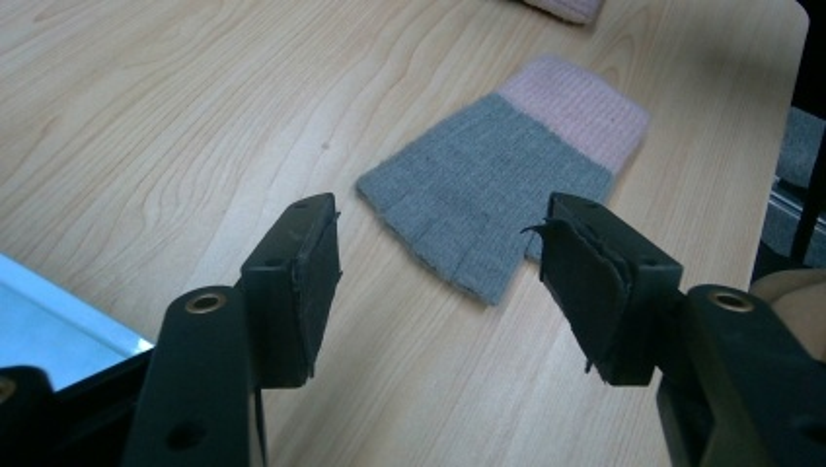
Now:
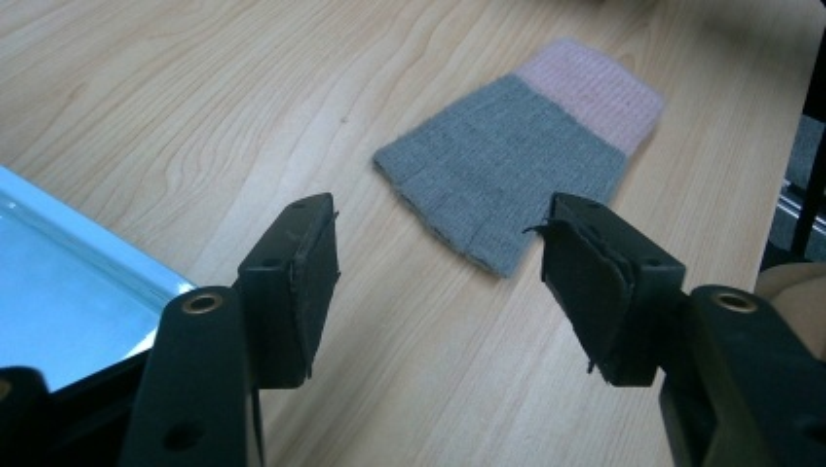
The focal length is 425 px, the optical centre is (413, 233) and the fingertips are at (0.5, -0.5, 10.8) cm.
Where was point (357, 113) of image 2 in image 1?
[339, 138]
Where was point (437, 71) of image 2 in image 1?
[419, 91]
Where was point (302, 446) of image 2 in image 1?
out of view
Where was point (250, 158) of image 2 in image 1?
[230, 189]
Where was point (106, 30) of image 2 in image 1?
[80, 60]
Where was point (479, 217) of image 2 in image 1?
[465, 243]
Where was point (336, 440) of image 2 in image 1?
out of view
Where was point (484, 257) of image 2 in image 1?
[470, 285]
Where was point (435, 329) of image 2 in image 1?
[423, 361]
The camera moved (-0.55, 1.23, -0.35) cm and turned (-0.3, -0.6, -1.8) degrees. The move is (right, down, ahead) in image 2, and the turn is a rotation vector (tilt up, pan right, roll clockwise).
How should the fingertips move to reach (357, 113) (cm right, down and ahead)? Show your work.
Match in image 1: (339, 138)
Lens distortion: small
Without the rotation = (339, 138) rotated by (0.3, 0.6, 1.8) degrees = (347, 134)
Shift in y = 134 - 113 = 21 px
Pixels from centre = 134 - 233 = -99 px
Depth = (focal length * move down - pixels from centre * move ahead) / shift = (425 * 1.23 - (-99) * (-0.35)) / 21 = (522.75 - 34.65) / 21 = 488.1 / 21 = 23.2 cm
Right of the camera = (x - centre x) * depth / focal length = (357 - 413) * 23.2 / 425 = -3.1 cm
Down from the camera = (y - centre y) * depth / focal length = (113 - 233) * 23.2 / 425 = -6.6 cm
Offset = (right, down, depth) - fingertips = (-3.1, -6.6, 23.2) - (0.5, -0.5, 10.8) = (-3.6, -6.1, 12.4) cm
Would closing now pinch that exact spot? no
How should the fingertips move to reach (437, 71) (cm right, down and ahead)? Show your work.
Match in image 1: (419, 91)
Lens distortion: small
Without the rotation = (419, 91) rotated by (0.3, 0.6, 1.8) degrees = (428, 89)
Shift in y = 89 - 71 = 18 px
Pixels from centre = 89 - 233 = -144 px
Depth = (focal length * move down - pixels from centre * move ahead) / shift = (425 * 1.23 - (-144) * (-0.35)) / 18 = (522.75 - 50.4) / 18 = 472.35 / 18 = 26.2 cm
Right of the camera ~ 1.5 cm
Down from the camera ~ -10.2 cm
Offset = (right, down, depth) - fingertips = (1.5, -10.2, 26.2) - (0.5, -0.5, 10.8) = (1.0, -9.7, 15.4) cm
Would closing now pinch that exact spot? no
